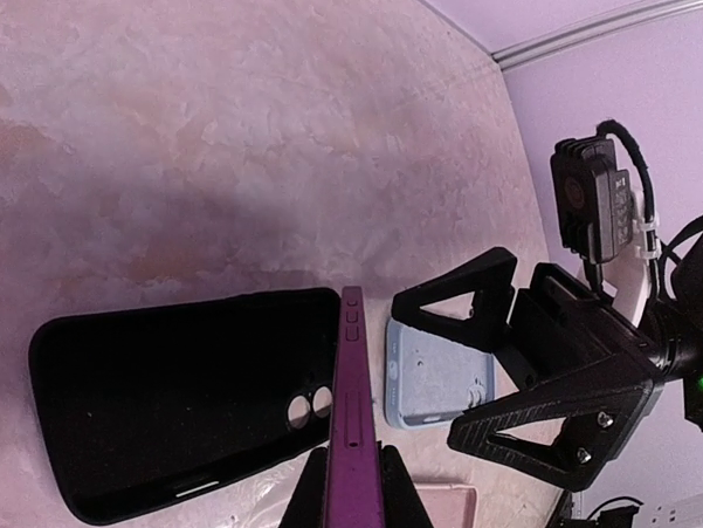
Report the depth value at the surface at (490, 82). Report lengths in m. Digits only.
0.543
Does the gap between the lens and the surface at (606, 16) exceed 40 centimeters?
yes
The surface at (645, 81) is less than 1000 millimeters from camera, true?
yes
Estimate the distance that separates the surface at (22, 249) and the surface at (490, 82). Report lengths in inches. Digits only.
23.5
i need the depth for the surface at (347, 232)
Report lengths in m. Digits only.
0.247
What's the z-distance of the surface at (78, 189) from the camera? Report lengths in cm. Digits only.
13.3
